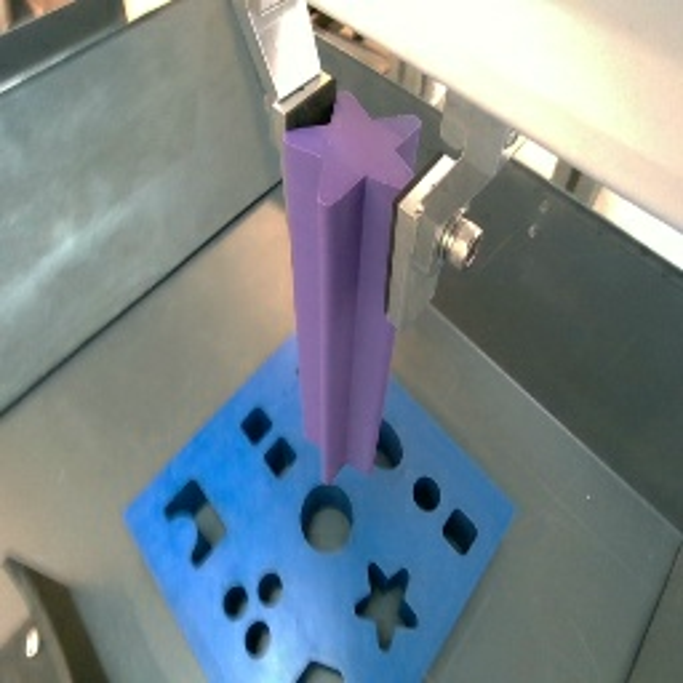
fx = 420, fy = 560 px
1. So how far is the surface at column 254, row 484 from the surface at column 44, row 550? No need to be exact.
Somewhere around 20cm.
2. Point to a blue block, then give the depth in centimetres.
column 460, row 510, 33cm
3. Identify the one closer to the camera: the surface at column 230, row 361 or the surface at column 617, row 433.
The surface at column 617, row 433, it seems.
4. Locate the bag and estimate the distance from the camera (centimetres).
I'd need a view that shows the bag, and this one doesn't.
